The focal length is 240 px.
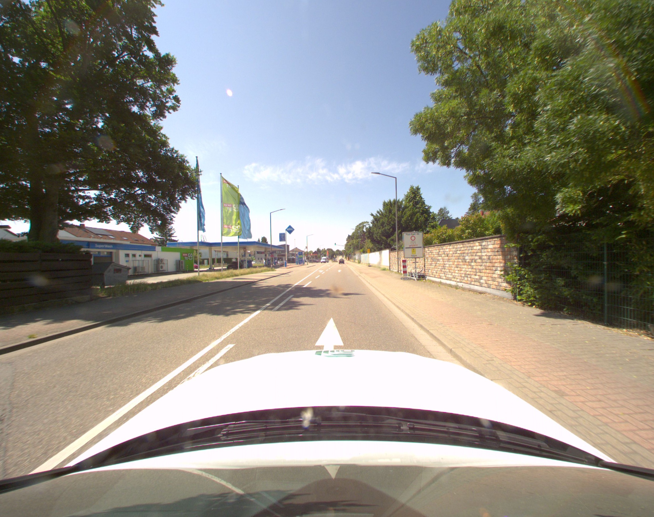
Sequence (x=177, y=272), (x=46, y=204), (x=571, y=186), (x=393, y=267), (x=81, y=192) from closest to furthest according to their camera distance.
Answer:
(x=571, y=186) < (x=46, y=204) < (x=81, y=192) < (x=393, y=267) < (x=177, y=272)

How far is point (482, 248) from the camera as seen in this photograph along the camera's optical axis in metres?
9.01

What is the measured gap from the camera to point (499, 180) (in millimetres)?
4866

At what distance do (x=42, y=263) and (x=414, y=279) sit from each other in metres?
16.1

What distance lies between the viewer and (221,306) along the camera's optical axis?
8.49 meters

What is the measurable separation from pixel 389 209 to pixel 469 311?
25407 mm

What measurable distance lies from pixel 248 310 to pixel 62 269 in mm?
7377

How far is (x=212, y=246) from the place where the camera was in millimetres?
44772

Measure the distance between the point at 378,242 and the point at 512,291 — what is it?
78.2 feet

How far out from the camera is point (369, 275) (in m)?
20.9

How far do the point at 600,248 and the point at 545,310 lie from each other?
1.95 m

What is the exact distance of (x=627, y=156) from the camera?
381 centimetres

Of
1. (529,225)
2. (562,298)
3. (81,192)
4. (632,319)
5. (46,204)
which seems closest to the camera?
(632,319)

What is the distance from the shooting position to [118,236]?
209 ft

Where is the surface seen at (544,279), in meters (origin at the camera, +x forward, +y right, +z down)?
(6.27, 5.47, 0.57)

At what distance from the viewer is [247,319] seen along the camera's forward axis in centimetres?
625

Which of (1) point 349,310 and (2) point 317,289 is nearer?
(1) point 349,310

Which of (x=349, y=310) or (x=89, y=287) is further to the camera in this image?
(x=89, y=287)

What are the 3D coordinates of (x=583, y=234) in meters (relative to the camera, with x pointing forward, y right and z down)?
(5.34, 5.51, -0.49)

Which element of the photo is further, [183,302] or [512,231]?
[183,302]

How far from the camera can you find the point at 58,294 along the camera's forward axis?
32.1 feet

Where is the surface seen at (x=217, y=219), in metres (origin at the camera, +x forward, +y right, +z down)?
(23.42, -10.93, -3.52)

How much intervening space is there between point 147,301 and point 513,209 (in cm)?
1273
